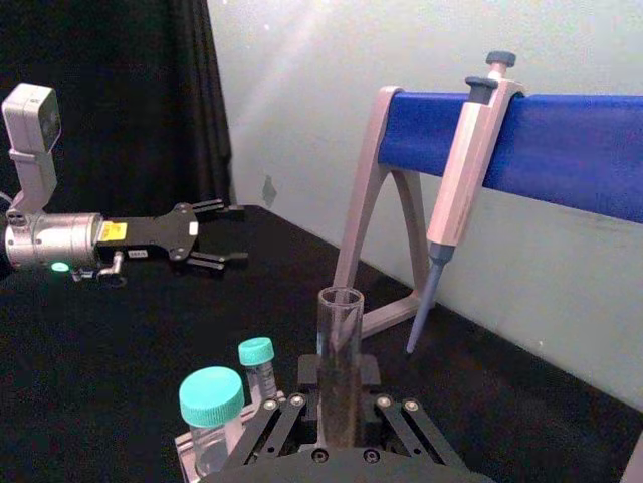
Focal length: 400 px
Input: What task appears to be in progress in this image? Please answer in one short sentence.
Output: A gripper is handling a clear glass tube in a laboratory-style setup.
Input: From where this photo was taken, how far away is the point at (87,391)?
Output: about 38.5 centimeters
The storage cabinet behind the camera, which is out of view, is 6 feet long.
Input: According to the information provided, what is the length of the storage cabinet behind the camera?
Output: The storage cabinet is 6 feet long.
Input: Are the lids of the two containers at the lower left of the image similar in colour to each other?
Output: Yes, they are.
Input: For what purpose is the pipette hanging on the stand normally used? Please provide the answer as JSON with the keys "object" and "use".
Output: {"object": "pipette", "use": "measuring and transferring small volumes of liquid"}
